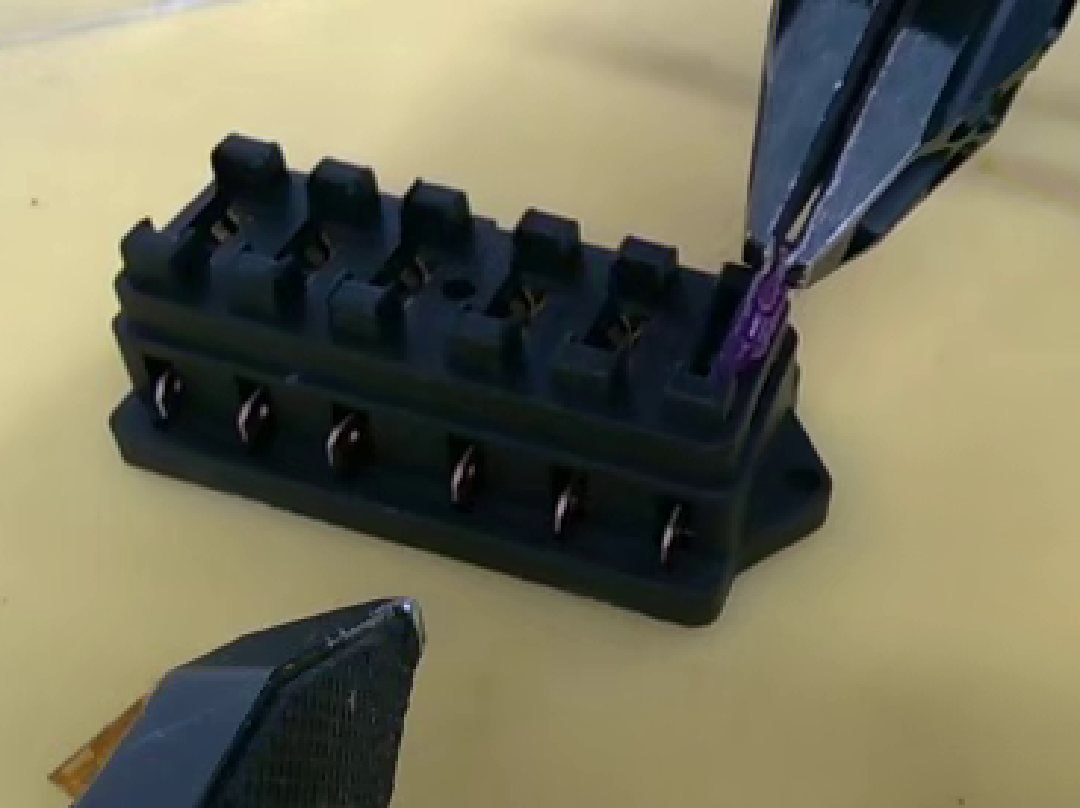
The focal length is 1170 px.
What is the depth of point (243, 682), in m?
0.076
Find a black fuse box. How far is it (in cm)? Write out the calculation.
Pixel: (420, 373)
Endpoints: (123, 275), (831, 480)
Size in the image = √((831 - 123)² + (480 - 275)²) = 737 px
Real size ≈ 10.6 cm
Distance from the camera = focal length × real size / size in the image = 1170 × 10.6 / 737 = 16.8 cm
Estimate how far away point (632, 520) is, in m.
0.165
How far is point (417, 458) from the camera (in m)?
0.170
